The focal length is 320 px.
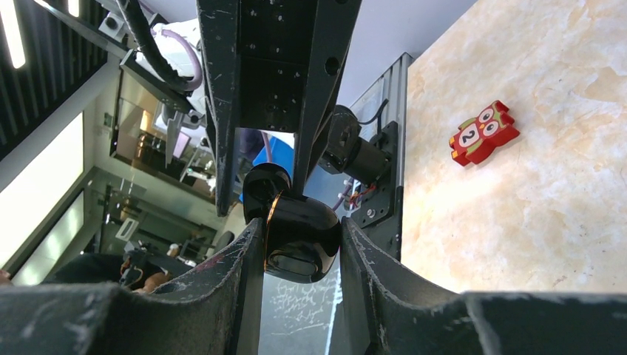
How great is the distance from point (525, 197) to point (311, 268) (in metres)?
0.251

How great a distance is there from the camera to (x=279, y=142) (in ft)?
2.840

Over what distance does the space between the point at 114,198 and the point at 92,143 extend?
0.889 meters

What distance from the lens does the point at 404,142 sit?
527 millimetres

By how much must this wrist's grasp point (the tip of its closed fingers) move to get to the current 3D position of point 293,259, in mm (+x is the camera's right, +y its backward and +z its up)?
(-4, 23, -11)

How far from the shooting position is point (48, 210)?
4389 mm

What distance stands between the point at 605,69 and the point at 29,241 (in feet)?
19.013

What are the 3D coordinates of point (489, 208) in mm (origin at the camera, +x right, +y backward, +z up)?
(174, -316, -29)

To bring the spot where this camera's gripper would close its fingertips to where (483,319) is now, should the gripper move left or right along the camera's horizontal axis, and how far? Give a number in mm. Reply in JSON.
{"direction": "right", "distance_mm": 22}

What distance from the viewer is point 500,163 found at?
0.328 m

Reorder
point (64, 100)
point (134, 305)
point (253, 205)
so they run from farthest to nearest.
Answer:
1. point (64, 100)
2. point (253, 205)
3. point (134, 305)

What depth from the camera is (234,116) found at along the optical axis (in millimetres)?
157

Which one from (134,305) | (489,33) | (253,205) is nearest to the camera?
(134,305)

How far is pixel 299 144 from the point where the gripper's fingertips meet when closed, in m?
0.040

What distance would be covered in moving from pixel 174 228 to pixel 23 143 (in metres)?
2.247

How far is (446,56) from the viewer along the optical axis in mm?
527

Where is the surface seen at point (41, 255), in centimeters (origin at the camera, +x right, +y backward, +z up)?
(-375.1, -435.8, -104.6)

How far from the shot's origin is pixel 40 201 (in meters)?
4.163

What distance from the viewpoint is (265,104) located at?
0.617 ft

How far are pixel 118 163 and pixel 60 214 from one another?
3.431ft

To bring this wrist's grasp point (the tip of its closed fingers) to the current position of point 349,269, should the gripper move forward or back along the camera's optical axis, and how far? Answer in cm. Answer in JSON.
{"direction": "back", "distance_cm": 4.0}

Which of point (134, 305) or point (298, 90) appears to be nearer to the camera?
point (134, 305)

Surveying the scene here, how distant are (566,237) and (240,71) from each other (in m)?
0.263

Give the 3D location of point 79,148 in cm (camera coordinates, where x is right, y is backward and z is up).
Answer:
(-331.9, -448.3, 44.5)

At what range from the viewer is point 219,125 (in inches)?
6.10

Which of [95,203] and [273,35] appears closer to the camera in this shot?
[273,35]
